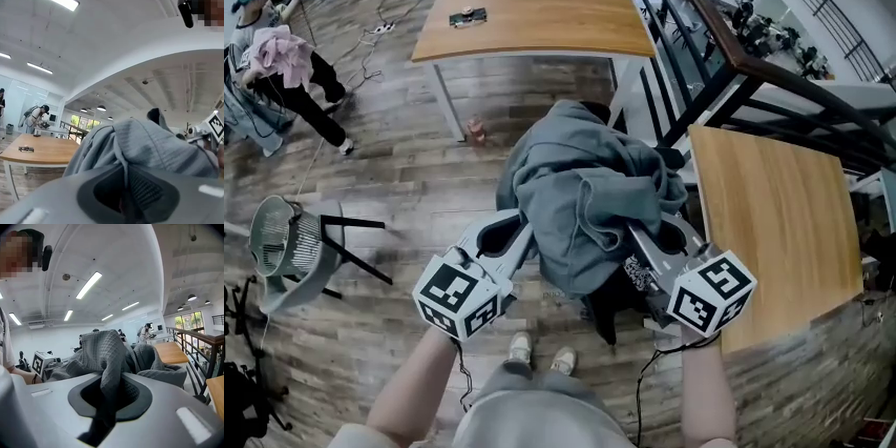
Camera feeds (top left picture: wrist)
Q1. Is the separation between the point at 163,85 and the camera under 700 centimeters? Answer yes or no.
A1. Yes

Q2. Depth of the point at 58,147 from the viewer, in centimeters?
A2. Around 103 centimeters

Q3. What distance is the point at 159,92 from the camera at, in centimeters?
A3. Around 411 centimeters

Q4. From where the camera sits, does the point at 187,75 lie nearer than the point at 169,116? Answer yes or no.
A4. Yes

